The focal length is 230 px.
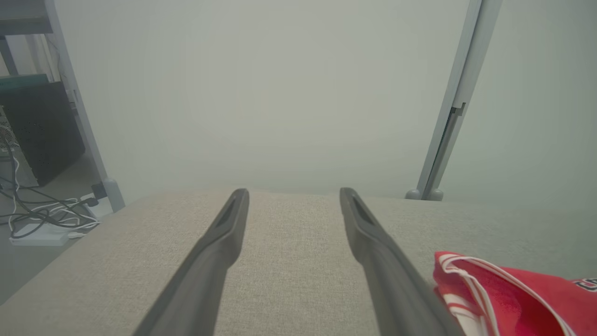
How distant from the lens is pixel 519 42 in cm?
52.5

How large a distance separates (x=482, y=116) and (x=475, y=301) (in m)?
0.62

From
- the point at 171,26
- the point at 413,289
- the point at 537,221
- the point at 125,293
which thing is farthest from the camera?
the point at 171,26

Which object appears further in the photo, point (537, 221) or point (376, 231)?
point (537, 221)

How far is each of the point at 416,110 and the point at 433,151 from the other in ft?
0.45

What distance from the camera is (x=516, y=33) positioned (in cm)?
51.8

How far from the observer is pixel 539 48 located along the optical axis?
20.70 inches

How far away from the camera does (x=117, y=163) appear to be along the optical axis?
0.67m

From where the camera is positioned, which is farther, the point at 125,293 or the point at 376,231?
the point at 125,293

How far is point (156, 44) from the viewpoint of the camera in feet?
1.75

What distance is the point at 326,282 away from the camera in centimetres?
23.7

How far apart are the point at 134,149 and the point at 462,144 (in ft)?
3.10

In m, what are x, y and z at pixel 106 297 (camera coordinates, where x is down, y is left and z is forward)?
(0.119, 0.192, 0.217)

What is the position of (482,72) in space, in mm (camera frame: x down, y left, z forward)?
(-270, -467, 562)

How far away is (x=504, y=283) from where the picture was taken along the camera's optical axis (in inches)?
7.17

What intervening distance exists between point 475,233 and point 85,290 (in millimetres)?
487

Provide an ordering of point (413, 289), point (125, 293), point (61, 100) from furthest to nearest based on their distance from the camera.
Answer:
point (61, 100) → point (125, 293) → point (413, 289)

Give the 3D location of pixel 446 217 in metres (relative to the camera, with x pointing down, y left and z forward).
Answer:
(0.063, -0.236, 0.362)

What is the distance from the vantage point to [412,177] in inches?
27.12

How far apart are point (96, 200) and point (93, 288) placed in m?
0.92

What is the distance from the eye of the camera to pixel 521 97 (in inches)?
22.77

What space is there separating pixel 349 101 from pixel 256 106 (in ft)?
0.80

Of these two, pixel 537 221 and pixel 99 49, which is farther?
pixel 99 49
